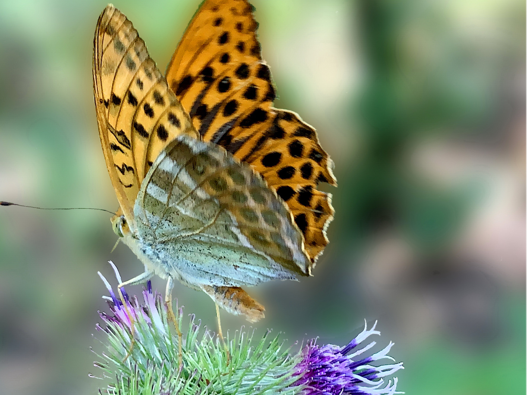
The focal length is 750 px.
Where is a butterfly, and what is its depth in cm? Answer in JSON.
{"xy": [209, 156], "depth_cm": 10.7}
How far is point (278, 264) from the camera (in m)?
0.113
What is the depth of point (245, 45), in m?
0.120
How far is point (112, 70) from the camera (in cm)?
11.0
